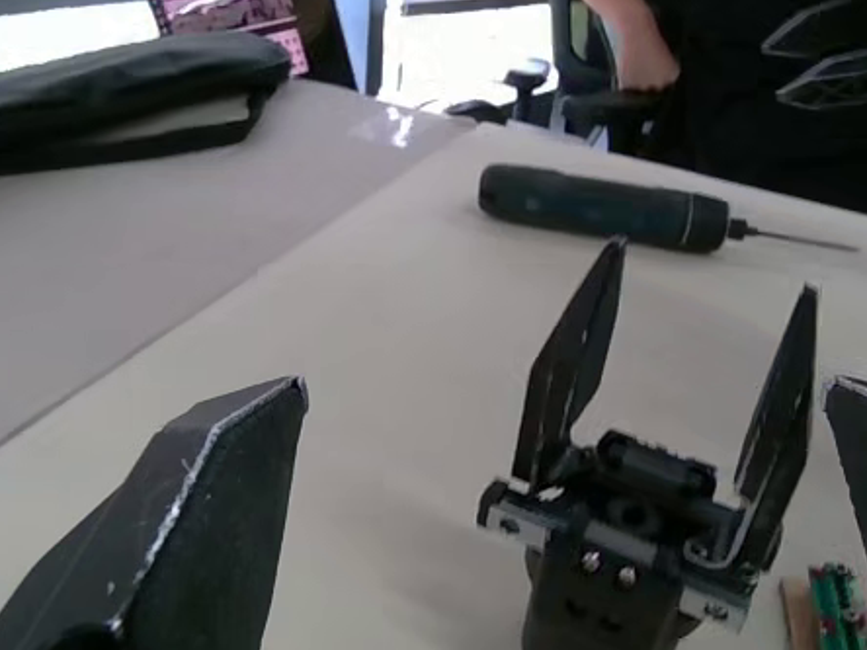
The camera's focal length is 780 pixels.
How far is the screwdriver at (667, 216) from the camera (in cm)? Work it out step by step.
Physical span ~ 4.0 cm
Endpoints: (663, 246), (672, 190)
Span in pixels = sqrt((672 - 663)**2 + (246 - 190)**2) = 57 px
Distance from the camera = focal length * physical span / span in pixels = 780 * 4.0 / 57 = 54.7 cm
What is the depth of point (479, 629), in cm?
25.3
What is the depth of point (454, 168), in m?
0.615
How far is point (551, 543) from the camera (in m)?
0.203
